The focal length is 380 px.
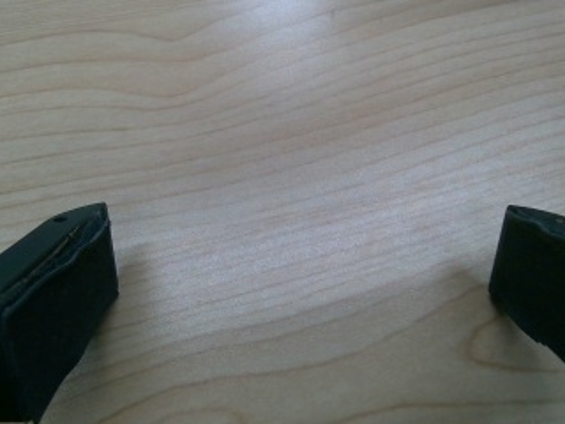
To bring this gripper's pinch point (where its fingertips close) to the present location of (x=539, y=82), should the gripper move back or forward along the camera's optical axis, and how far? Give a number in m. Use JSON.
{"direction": "forward", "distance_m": 0.021}

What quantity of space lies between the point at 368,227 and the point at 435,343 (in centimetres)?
3.4

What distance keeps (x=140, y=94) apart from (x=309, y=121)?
57 mm

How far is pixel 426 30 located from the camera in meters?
0.141

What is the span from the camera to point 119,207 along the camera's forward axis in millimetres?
107

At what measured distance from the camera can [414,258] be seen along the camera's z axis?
0.106 meters

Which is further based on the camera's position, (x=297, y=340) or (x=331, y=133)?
(x=331, y=133)

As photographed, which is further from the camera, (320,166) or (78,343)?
(320,166)

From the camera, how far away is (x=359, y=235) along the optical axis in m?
0.107

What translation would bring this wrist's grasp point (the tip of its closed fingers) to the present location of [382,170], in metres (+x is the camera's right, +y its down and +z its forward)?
(0.025, -0.019, 0.004)

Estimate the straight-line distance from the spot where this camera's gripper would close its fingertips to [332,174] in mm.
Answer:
21

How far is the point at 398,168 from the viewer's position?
11.7 cm

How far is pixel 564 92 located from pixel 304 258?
4.19 inches

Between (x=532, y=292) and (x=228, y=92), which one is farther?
(x=228, y=92)

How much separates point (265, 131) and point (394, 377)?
3.04 inches

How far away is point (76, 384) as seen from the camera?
0.088 meters

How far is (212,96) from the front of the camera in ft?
0.410

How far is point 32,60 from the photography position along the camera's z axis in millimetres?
127

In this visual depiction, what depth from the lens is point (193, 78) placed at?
0.418ft

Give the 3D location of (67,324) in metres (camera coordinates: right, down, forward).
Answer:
(-0.039, 0.021, 0.068)

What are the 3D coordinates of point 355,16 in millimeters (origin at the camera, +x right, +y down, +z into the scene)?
(27, -72, 143)

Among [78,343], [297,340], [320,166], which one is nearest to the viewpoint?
[78,343]

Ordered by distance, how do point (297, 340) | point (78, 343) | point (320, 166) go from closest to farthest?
point (78, 343) → point (297, 340) → point (320, 166)

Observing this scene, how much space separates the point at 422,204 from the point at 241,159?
5.5 centimetres

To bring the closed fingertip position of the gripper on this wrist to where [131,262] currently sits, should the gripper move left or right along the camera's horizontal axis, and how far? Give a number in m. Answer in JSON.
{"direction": "left", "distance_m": 0.045}

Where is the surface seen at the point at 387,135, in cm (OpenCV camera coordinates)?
(3.3, -2.4, 12.2)

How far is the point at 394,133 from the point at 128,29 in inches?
3.99
